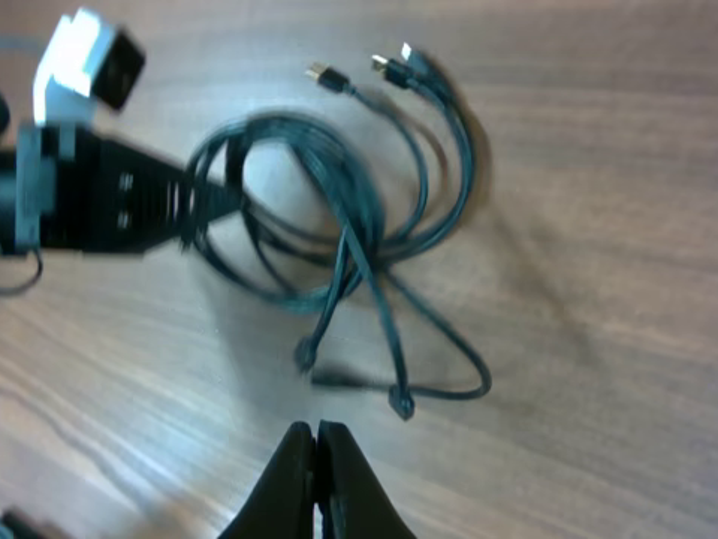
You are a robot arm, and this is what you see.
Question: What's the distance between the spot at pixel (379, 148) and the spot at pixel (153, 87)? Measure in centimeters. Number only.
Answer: 26.0

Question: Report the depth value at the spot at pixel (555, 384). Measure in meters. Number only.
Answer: 0.317

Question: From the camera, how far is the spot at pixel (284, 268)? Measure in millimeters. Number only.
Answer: 398

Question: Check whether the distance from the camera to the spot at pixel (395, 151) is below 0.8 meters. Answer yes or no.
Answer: yes

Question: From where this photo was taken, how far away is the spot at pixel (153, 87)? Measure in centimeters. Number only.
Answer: 47.2

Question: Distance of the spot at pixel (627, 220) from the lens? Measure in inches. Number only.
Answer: 12.2

